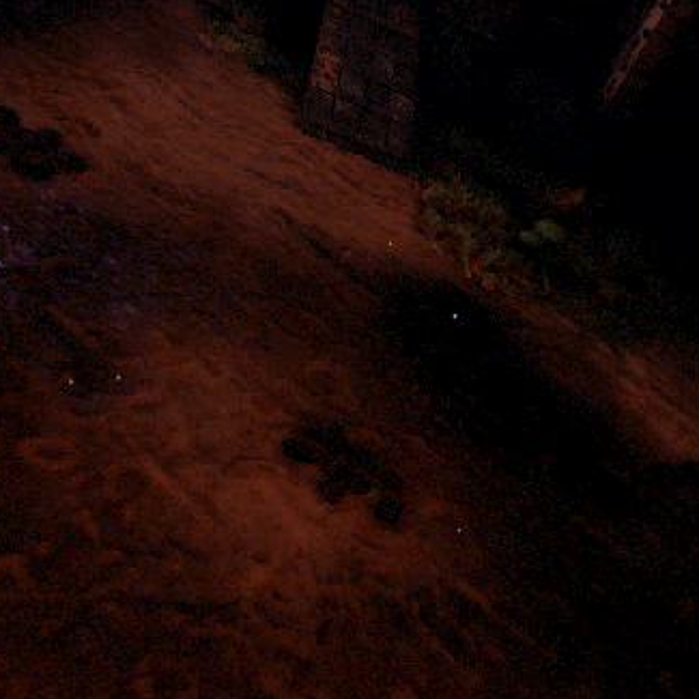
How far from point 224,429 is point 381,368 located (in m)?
1.18

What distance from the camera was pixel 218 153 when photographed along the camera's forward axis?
5.31 m

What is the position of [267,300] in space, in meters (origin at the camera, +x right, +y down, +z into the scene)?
(-0.48, -0.27, 4.00)

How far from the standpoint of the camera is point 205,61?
6831mm

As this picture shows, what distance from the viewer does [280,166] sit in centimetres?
559

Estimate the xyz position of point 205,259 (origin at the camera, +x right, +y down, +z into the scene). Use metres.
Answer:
(-0.85, -0.52, 4.08)

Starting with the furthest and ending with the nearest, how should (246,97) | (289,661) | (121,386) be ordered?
(246,97)
(121,386)
(289,661)

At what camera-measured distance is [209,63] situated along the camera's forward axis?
22.4ft

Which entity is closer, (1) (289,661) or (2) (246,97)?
(1) (289,661)

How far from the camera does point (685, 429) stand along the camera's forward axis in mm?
4865

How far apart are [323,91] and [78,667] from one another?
19.1 ft

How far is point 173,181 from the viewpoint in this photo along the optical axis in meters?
4.64

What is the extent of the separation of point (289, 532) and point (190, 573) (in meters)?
0.45

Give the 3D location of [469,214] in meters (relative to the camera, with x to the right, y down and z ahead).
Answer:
(1.10, -1.22, 6.44)

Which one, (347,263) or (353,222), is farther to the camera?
(353,222)

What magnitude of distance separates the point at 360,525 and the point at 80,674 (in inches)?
49.4

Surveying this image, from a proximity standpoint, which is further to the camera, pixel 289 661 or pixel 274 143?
pixel 274 143

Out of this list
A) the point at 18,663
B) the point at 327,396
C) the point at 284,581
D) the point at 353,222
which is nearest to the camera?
the point at 18,663

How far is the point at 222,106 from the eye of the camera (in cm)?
609

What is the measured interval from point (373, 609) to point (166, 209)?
9.24 feet

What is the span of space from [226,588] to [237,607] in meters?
0.08

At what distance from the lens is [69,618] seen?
2097mm

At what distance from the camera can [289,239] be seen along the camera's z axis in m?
4.67
